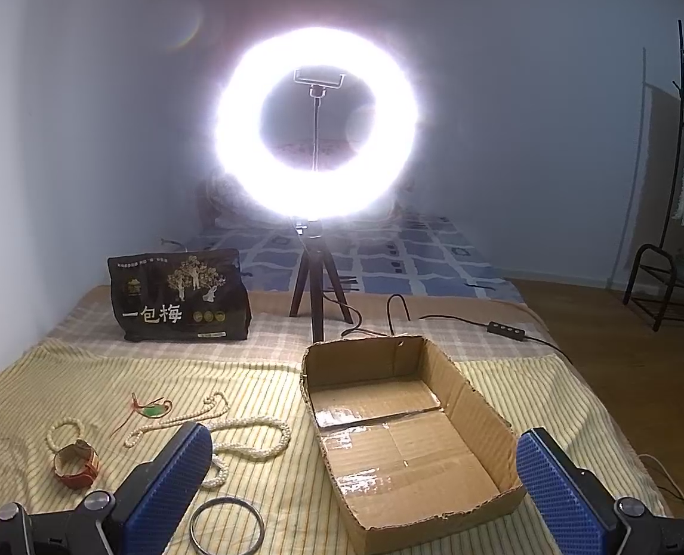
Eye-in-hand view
The depth of the surface at (504, 54) exceeds that of the open cardboard box at (406, 440) by 43.2 inches.
The surface at (612, 468) lies at roughly 12.0 inches from the camera.
Between the surface at (427, 40) and the surface at (205, 348), the one that comes first in depth is the surface at (205, 348).
Checking the surface at (262, 129) against the surface at (476, 261), the one with less depth is the surface at (262, 129).
